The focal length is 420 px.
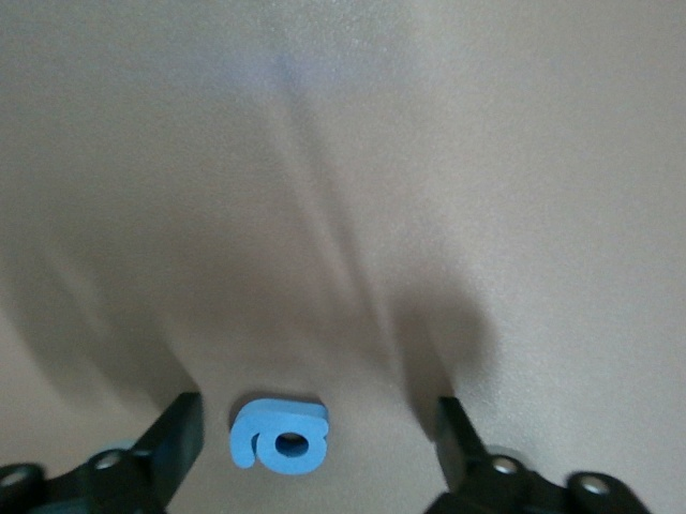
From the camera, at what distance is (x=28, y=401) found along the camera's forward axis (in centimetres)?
14.6

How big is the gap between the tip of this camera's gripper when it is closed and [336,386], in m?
0.029

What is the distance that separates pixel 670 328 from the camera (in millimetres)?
139

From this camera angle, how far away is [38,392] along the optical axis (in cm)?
14.5

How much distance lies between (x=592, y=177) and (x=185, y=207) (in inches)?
5.03

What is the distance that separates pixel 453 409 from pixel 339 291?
55 millimetres

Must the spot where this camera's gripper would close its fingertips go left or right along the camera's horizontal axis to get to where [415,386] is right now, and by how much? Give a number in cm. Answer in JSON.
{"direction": "right", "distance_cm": 3.4}

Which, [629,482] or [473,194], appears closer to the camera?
[473,194]

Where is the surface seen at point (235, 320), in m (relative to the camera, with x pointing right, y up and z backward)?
(-0.037, -0.020, -0.139)

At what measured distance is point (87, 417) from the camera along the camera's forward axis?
147mm

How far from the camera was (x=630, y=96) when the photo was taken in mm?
124

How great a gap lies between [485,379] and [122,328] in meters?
0.125

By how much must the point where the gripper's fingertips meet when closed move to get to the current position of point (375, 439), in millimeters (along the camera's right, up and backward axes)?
(21, -2, 16)

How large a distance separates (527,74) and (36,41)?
0.145m

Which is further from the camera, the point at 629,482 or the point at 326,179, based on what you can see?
the point at 629,482

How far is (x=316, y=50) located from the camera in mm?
121

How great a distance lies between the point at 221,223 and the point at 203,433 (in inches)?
3.02

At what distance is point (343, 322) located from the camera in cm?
13.9

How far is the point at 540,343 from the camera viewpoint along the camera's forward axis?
0.461 feet

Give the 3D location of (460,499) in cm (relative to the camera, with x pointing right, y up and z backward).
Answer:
(2.4, -5.0, -8.7)

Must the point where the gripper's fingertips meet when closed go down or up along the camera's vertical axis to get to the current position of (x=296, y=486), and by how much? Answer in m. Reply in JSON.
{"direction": "down", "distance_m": 0.021}

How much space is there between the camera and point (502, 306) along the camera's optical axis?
0.452 feet

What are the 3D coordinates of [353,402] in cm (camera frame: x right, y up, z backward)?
(0.2, -4.9, -14.5)
